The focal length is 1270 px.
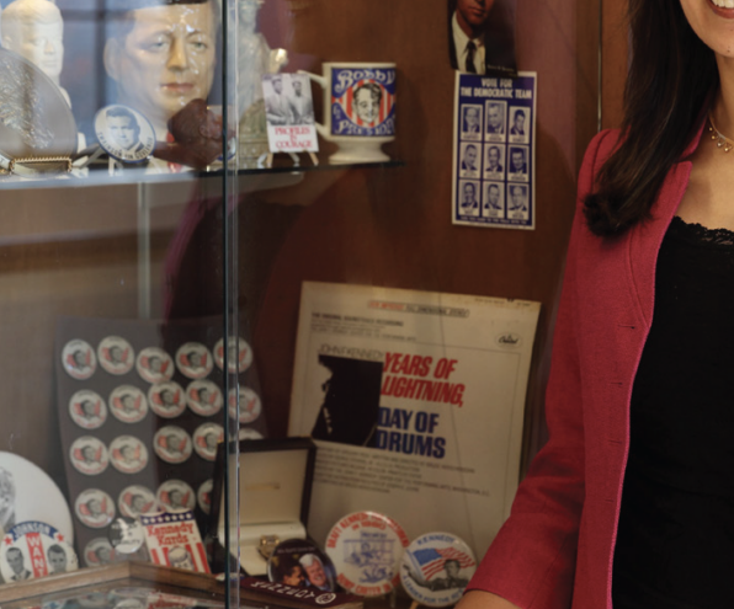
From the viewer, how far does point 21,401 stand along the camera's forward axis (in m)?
1.69

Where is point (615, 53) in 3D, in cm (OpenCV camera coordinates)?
(36, -37, 185)

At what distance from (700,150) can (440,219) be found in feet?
1.77

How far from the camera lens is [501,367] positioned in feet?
6.30

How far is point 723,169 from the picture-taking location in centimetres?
149

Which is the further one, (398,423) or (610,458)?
(398,423)

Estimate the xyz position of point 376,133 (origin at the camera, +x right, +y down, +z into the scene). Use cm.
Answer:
(1, -26, 194)

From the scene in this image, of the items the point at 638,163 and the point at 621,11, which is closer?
the point at 638,163

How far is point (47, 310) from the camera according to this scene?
5.58 ft

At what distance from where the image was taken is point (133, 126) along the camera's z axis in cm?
164

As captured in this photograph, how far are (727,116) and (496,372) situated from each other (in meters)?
0.57

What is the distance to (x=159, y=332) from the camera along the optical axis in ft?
5.51

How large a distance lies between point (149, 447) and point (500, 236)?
63cm

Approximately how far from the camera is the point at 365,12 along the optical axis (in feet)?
6.32

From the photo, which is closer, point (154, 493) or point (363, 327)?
point (154, 493)

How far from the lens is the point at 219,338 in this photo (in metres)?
1.57

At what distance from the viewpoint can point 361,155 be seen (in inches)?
76.6

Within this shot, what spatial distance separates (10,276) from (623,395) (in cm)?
80

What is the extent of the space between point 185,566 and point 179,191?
1.57ft

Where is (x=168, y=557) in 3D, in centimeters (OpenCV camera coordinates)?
(-26, 33, 164)

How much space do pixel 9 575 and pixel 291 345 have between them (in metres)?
0.54
